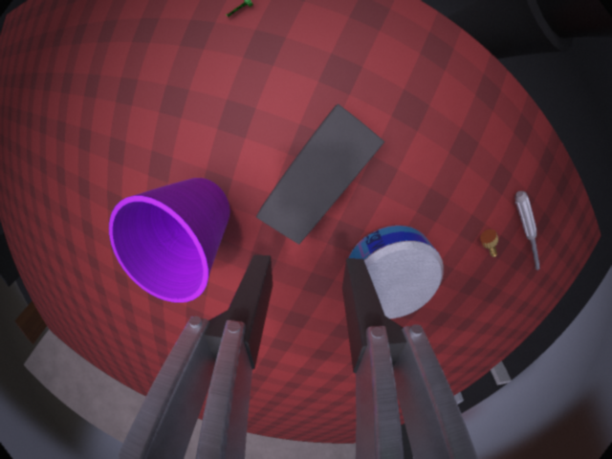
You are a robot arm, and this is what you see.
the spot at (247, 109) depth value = 150 mm
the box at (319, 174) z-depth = 149 mm
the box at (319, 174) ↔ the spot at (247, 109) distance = 73 mm
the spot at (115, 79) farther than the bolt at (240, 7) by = 23 mm
